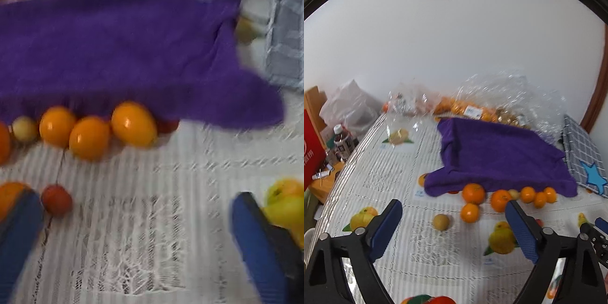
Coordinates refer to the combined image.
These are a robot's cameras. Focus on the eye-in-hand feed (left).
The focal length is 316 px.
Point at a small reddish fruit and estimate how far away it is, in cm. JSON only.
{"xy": [56, 201], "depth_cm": 21.7}
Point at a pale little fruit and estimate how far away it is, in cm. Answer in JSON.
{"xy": [24, 128], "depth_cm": 26.8}
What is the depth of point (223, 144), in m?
0.249
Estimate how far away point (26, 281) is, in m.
0.190
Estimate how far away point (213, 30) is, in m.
0.321
